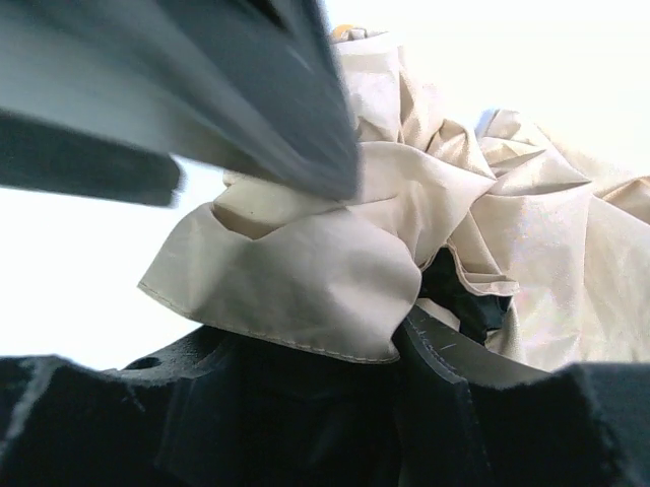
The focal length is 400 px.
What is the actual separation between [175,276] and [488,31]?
20.5 cm

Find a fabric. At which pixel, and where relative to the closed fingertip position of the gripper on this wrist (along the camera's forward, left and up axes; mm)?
[305,274], offset (-56, 4, 10)

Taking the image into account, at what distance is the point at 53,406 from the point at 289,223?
0.216 feet

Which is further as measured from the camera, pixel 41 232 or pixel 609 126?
pixel 609 126

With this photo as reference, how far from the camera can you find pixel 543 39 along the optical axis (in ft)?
0.694

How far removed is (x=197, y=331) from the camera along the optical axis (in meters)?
0.099

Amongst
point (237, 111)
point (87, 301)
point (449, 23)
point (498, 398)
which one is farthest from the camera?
point (449, 23)

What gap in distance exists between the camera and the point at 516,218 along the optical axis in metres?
0.197

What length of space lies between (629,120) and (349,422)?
0.220 meters

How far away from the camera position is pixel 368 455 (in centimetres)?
11.0

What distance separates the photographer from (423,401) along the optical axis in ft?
0.268

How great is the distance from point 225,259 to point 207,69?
0.143 feet

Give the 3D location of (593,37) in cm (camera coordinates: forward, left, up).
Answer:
(21.6, -14.5, 11.3)

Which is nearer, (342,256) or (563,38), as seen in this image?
(342,256)

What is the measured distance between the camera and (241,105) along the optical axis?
0.224ft

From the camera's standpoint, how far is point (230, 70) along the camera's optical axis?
0.066 m

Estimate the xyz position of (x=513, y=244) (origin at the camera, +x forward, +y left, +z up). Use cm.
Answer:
(19.6, -9.2, 0.0)

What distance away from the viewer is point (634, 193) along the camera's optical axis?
0.208 meters
